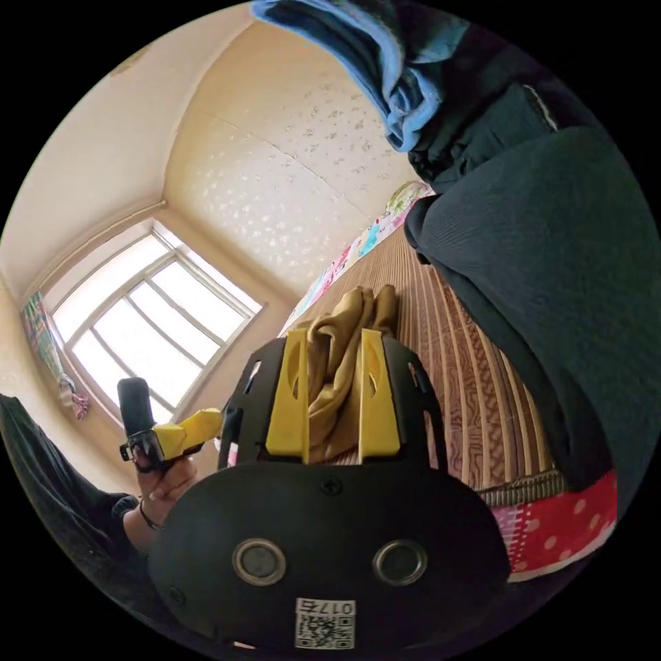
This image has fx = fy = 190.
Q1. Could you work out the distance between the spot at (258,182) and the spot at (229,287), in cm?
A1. The estimated distance from the spot at (229,287) to the spot at (258,182) is 118.3 cm.

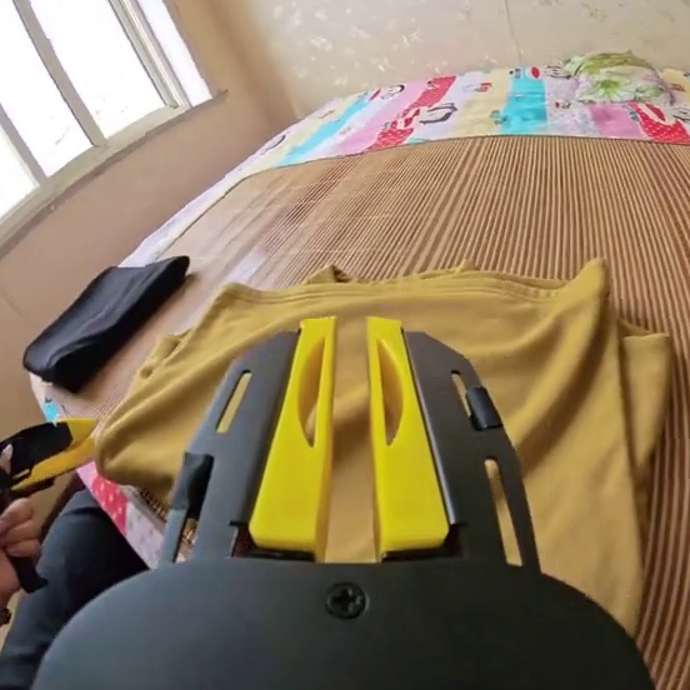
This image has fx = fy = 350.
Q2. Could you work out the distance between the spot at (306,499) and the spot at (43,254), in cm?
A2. The estimated distance from the spot at (43,254) to the spot at (306,499) is 151.4 cm.

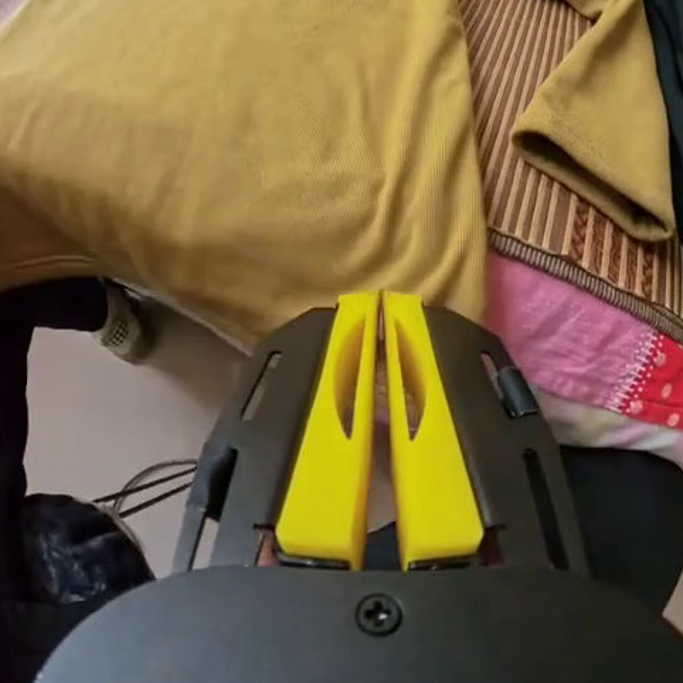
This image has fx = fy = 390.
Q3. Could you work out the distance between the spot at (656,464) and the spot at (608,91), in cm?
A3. The estimated distance from the spot at (608,91) to the spot at (656,464) is 25.7 cm.

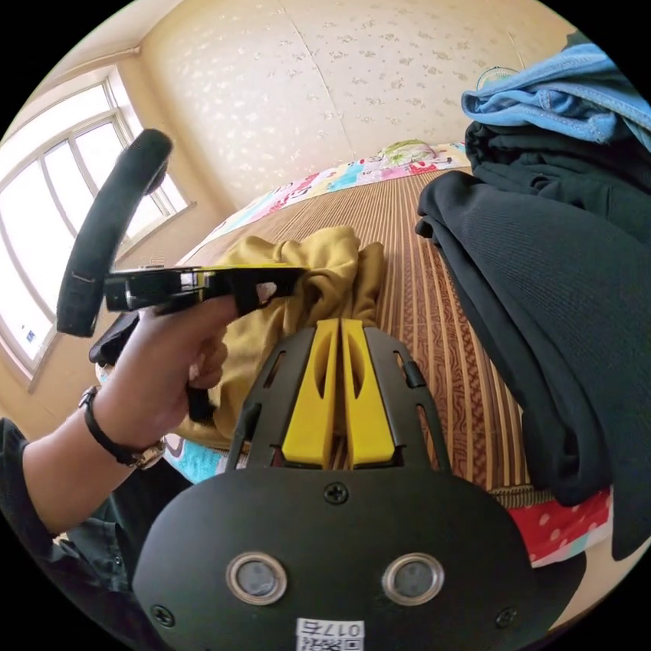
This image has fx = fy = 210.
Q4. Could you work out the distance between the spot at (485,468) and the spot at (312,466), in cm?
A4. The estimated distance from the spot at (312,466) to the spot at (485,468) is 11.2 cm.

